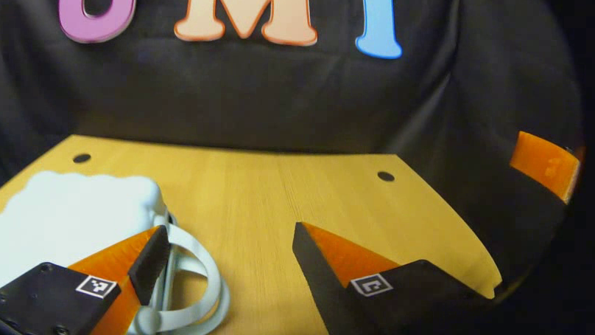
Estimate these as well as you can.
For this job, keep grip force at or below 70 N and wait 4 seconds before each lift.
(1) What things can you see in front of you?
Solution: I can see a wooden table, a pale blue-green object with a looped handle, a black cloth, colourful letters and my black and orange gripper fingers.
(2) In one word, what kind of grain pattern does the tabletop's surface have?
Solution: Wood
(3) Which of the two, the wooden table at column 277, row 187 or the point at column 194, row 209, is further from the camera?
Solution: The wooden table at column 277, row 187.
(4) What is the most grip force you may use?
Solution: 70 N
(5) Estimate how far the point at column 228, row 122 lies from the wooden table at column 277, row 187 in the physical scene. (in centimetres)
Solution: 23.7 centimetres.
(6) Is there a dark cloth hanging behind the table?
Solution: Yes, a dark cloth hangs behind the table.
